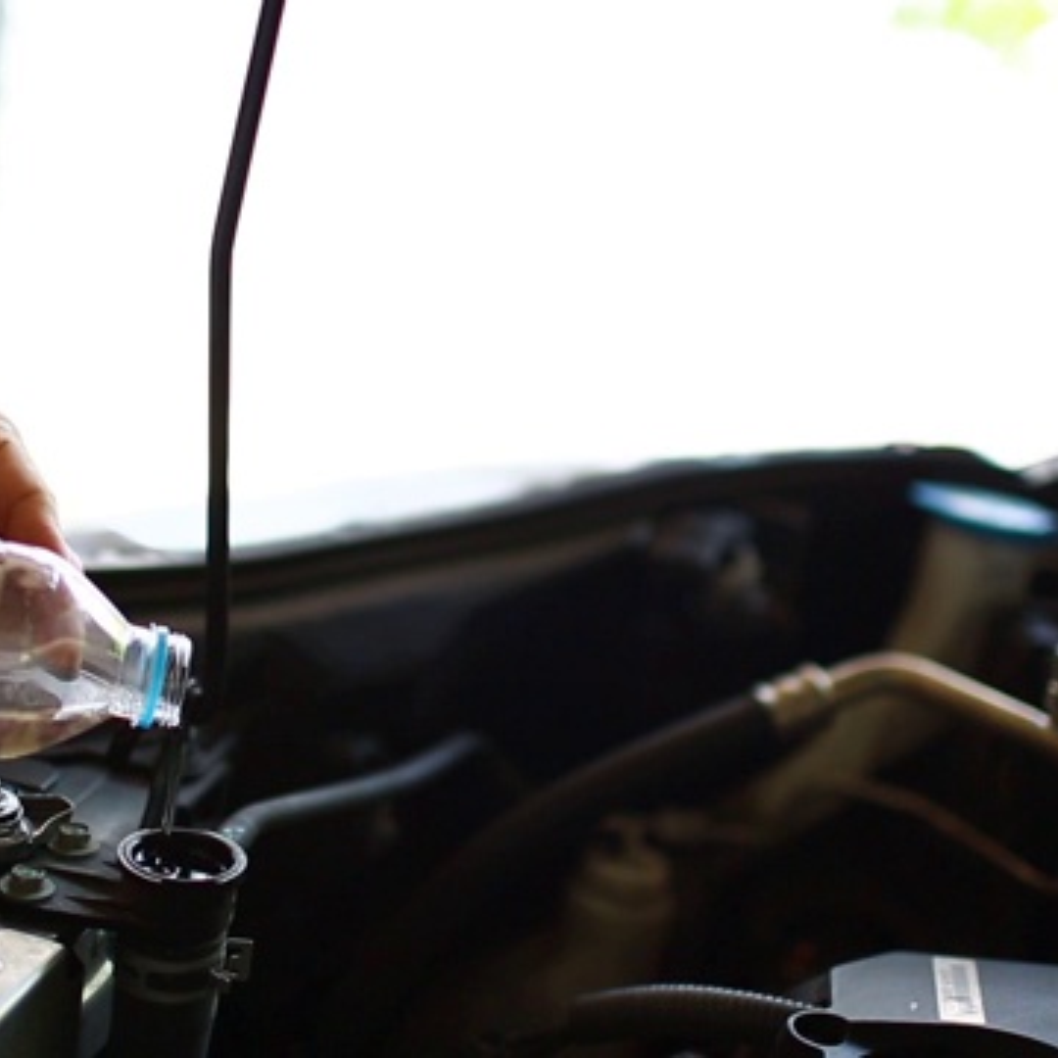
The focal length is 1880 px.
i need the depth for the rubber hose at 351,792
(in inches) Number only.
29.8

